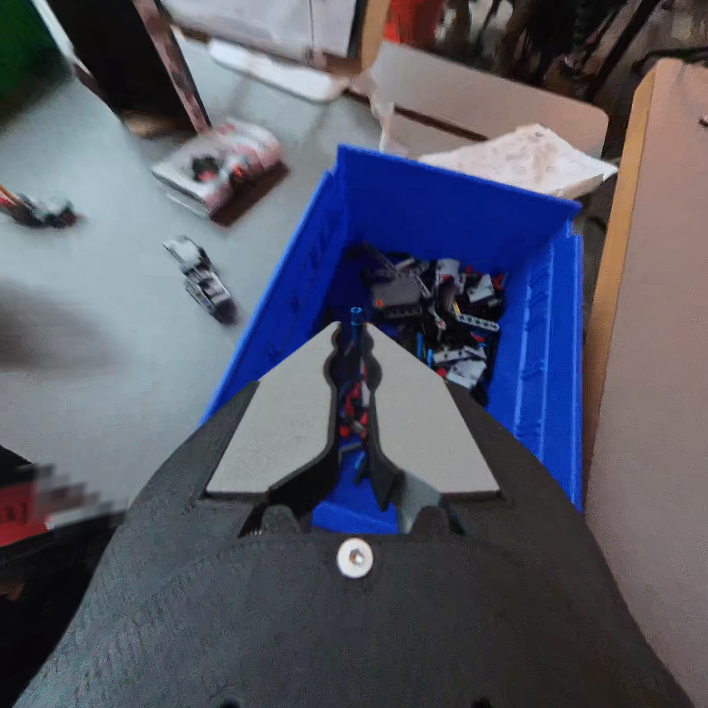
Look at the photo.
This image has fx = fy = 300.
> Which one is closer up, the point at <352, 593> or the thin blue lego pin near <354, 320>?
The point at <352, 593> is in front.
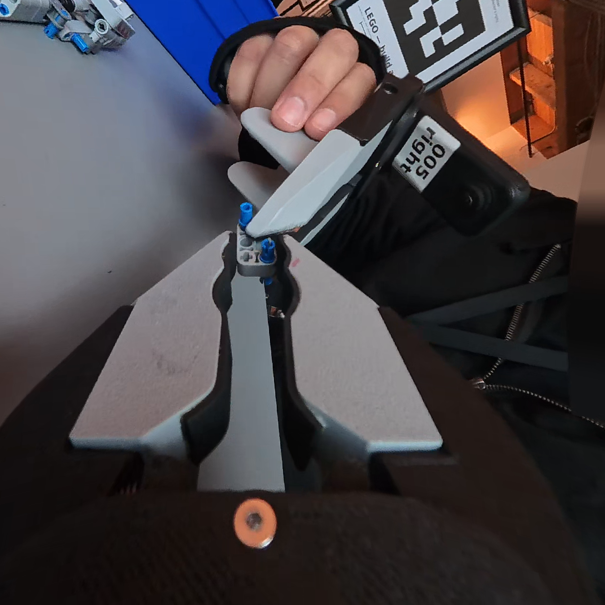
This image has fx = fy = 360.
> Which one is closer up, the light grey sub-assembly near <32, 1> or the point at <178, 515>?
The point at <178, 515> is in front.
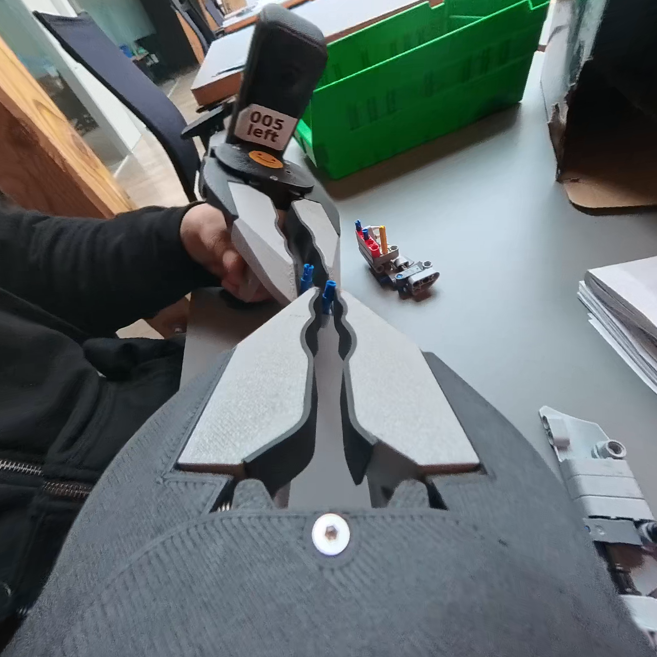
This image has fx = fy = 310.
> Which one is closer up, the point at <228, 368> or the cardboard box near <631, 112>?
The point at <228, 368> is in front.
